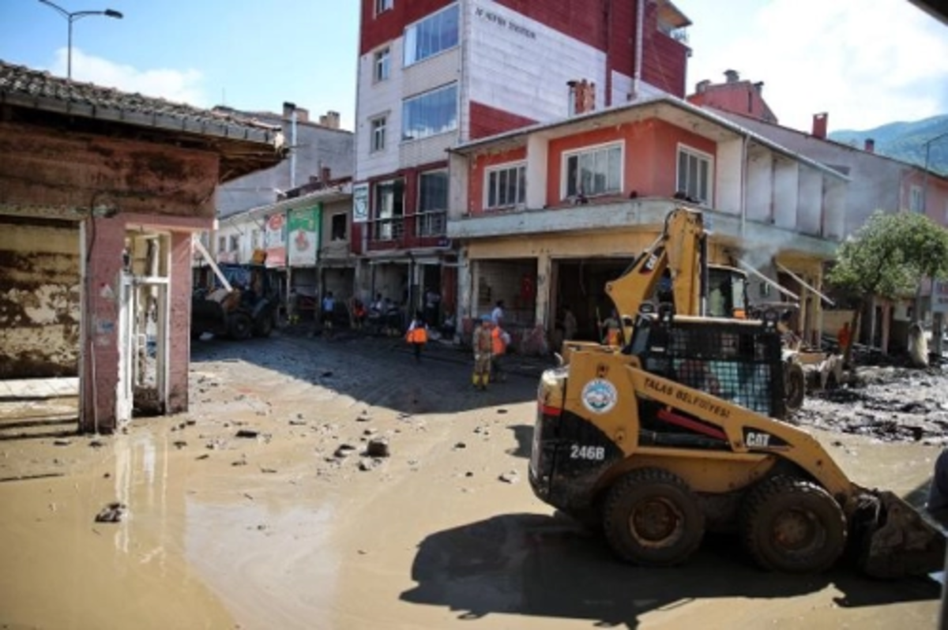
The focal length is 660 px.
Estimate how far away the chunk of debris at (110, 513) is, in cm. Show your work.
Edge pixels: (96, 514), (124, 514)
True size ~ 25.1 cm
Size in pixels = 124 - 96 = 28 px
Depth = focal length * true size / size in pixels = 660 * 25.1 / 28 = 591.6 cm
